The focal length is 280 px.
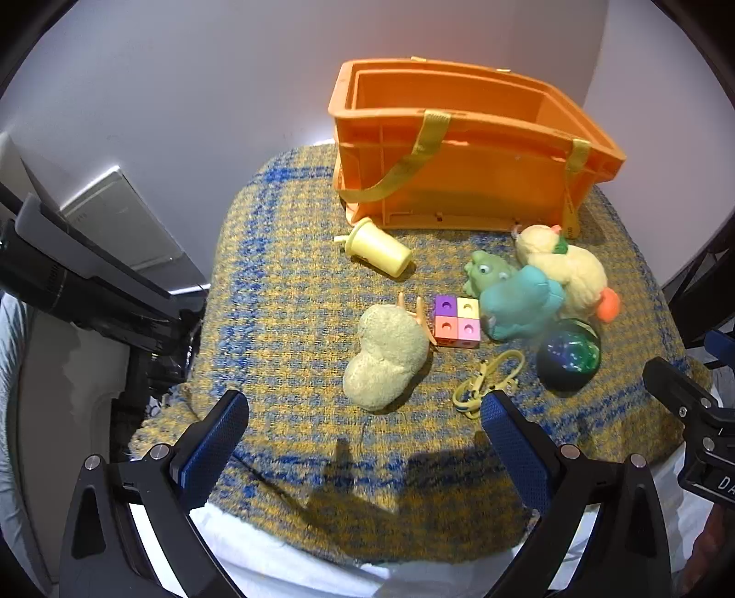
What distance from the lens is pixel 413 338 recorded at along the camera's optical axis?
198 mm

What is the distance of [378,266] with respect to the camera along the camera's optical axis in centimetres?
25.0

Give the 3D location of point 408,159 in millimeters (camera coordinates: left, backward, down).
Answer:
(-35, -204, -121)

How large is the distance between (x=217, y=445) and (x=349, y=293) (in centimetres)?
18.7

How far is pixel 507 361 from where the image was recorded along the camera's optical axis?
0.710ft

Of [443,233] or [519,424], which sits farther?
[443,233]

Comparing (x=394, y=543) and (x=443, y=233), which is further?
(x=443, y=233)

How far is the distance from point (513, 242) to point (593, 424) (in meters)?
0.207

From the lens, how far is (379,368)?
0.194 m

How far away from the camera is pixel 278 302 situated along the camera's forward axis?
0.255m

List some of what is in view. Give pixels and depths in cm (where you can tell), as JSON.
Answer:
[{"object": "dark glittery ball", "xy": [568, 352], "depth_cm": 18.4}, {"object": "yellow cup", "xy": [379, 246], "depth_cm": 24.0}, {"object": "teal plush", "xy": [519, 304]}, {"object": "beige plush chick", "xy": [386, 357], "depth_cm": 19.7}, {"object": "cream plush duck", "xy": [565, 272], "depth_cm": 20.1}, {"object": "orange crate", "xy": [464, 193], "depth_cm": 24.9}]

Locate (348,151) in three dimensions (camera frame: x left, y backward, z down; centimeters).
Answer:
(1.3, -20.7, -13.0)

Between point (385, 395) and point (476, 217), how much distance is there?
0.696 ft

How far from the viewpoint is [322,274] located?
26.4 cm

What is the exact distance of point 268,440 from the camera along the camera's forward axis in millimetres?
204

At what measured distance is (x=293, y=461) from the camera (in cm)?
19.5

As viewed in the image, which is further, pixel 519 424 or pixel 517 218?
pixel 517 218

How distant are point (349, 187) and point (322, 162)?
0.460 feet
